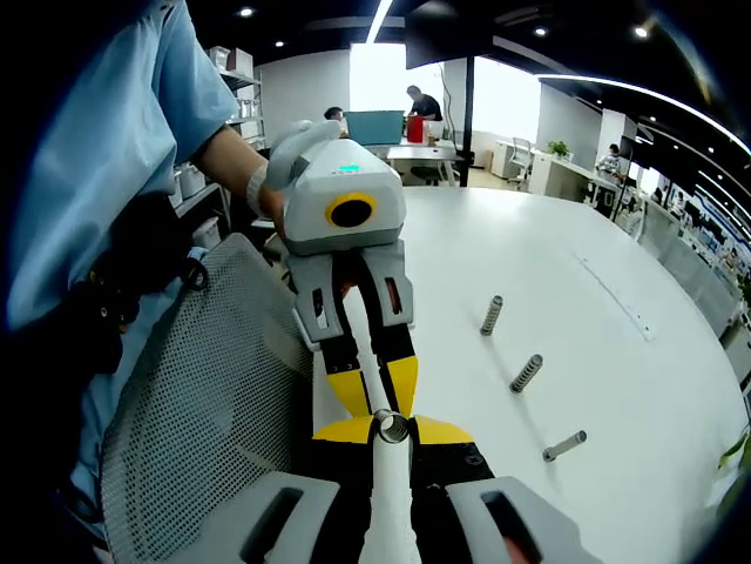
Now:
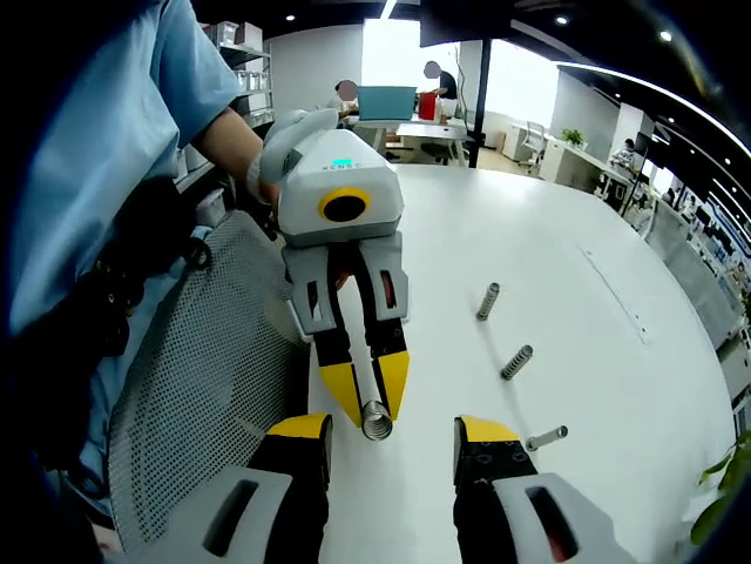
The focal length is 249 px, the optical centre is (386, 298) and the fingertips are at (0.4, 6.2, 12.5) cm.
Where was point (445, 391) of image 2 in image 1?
[454, 407]
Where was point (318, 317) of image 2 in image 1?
[324, 325]
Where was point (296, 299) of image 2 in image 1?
[301, 307]
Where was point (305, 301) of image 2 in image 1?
[311, 309]
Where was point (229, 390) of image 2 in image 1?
[229, 416]
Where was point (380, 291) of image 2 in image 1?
[386, 298]
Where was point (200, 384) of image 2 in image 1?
[198, 410]
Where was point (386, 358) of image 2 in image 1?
[395, 364]
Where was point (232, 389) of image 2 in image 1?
[233, 415]
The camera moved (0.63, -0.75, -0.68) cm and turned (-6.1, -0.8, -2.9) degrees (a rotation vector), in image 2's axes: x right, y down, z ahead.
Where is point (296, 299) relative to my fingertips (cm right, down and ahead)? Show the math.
In image 1: (301, 307)
Lens distortion: too large to triangulate
Estimated depth ≈ 15.5 cm
Right of the camera ≈ -5.9 cm
Down from the camera ≈ 0.0 cm
Offset = (right, down, depth) − fingertips = (-5.9, 0.0, 15.5) − (0.4, 6.2, 12.5) = (-6.3, -6.2, 3.0) cm
Would the fingertips close on that exact spot? no
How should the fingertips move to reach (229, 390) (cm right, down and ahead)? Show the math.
In image 1: (229, 416)
Lens distortion: too large to triangulate
Estimated depth ≈ 19.3 cm
Right of the camera ≈ -15.1 cm
Down from the camera ≈ 8.8 cm
Offset = (right, down, depth) − fingertips = (-15.1, 8.8, 19.3) − (0.4, 6.2, 12.5) = (-15.5, 2.6, 6.8) cm
Would the fingertips close on that exact spot? no
